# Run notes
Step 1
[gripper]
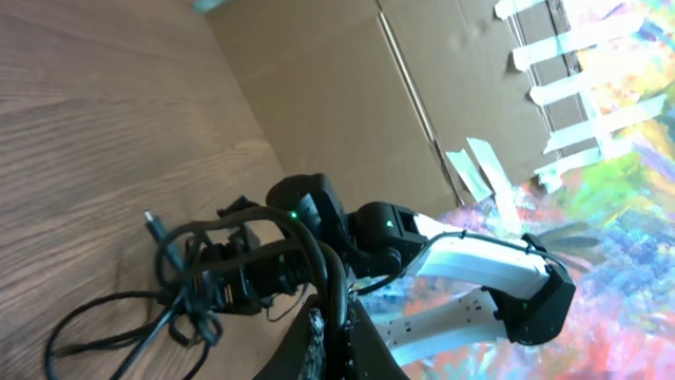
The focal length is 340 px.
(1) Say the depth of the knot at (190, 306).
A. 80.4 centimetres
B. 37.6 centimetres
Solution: B.
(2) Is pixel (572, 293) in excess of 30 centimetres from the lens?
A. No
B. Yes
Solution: B.
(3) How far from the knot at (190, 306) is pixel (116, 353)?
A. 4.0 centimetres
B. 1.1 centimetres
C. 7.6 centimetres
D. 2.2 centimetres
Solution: C.
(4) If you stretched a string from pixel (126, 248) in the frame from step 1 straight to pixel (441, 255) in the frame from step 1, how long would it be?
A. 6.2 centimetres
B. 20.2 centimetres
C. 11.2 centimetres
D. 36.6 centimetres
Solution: D.
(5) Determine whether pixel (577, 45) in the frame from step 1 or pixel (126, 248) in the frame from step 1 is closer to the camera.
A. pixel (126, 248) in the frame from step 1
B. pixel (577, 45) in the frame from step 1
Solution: A.
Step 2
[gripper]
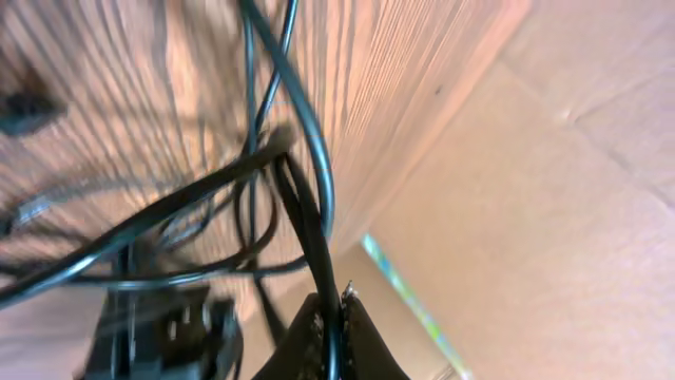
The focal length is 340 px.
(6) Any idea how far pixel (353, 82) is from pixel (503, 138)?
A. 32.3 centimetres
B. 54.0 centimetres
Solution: A.
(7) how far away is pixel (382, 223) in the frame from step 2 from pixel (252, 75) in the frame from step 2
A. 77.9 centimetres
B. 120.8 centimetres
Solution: A.
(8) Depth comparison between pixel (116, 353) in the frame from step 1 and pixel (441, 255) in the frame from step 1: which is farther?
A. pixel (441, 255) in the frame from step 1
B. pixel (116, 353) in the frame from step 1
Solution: A.
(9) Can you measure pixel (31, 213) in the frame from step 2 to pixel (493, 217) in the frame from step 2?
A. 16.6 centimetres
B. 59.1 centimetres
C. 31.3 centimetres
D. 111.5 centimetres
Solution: B.
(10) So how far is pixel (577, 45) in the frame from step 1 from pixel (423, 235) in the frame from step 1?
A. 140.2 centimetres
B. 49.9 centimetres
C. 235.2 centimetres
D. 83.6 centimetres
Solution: D.
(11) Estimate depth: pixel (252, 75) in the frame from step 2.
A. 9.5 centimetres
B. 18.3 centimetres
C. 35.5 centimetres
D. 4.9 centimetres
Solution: B.
